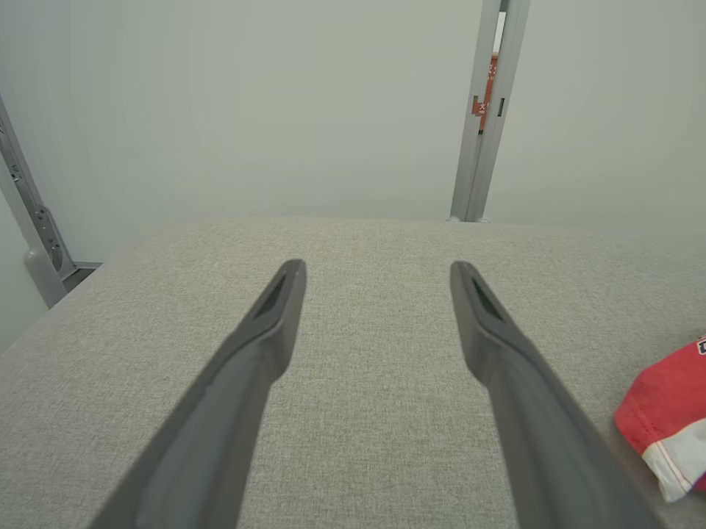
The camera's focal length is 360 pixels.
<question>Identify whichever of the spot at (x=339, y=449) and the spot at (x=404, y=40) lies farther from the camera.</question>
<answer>The spot at (x=404, y=40).</answer>
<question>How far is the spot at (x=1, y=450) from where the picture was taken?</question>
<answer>23.2 centimetres.</answer>
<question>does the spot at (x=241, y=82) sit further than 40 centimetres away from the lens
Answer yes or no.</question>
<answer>Yes.</answer>
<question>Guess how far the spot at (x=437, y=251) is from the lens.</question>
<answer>42.5 centimetres.</answer>
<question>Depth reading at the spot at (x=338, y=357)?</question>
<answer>29.1 centimetres.</answer>
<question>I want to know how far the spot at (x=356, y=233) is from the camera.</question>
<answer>46.5 centimetres.</answer>
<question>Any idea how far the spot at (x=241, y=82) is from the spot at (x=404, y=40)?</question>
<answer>32.1 centimetres.</answer>
